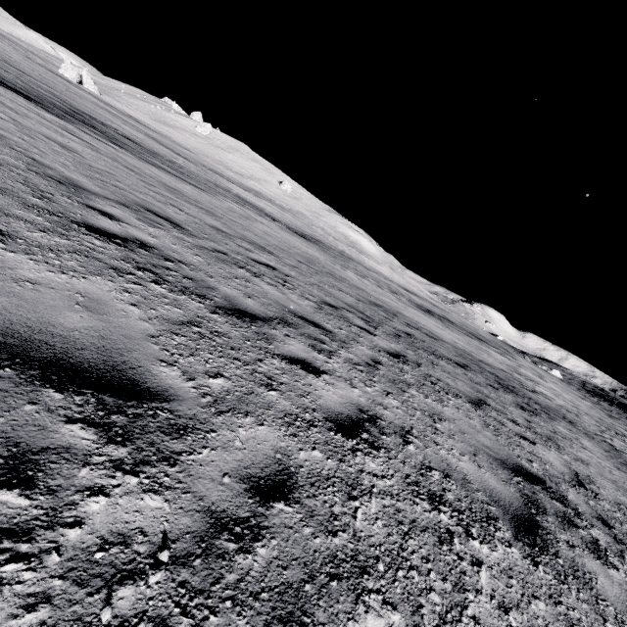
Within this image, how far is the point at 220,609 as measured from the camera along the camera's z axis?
133cm

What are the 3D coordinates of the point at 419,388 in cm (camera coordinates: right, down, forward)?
(199, 140, 586)

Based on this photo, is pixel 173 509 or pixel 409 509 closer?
pixel 173 509

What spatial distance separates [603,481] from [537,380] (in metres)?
22.3

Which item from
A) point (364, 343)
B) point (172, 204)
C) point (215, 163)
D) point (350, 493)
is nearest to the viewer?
point (350, 493)

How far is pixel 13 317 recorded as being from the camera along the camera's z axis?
2.13 m

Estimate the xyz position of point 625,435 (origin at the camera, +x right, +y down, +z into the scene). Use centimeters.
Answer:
(2381, 931, 2392)

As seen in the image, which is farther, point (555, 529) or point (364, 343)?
point (364, 343)

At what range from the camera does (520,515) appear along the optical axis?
352cm

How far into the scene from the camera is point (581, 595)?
2801 millimetres

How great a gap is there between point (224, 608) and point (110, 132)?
24.0 metres

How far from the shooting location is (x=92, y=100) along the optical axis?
134 ft

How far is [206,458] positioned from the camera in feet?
6.43

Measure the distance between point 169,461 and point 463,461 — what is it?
3.65 metres

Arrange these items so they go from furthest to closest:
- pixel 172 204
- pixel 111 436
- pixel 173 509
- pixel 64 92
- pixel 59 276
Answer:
pixel 64 92, pixel 172 204, pixel 59 276, pixel 111 436, pixel 173 509

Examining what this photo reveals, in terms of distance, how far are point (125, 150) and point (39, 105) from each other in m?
3.15

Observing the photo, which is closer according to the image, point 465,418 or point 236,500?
point 236,500

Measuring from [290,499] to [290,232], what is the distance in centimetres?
2456

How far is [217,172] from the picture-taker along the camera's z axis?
47.7m

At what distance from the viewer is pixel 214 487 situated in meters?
1.82

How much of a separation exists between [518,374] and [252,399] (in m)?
23.4

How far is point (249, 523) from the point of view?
1.73 m

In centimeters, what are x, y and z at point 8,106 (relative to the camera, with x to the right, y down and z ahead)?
(-865, -587, 888)
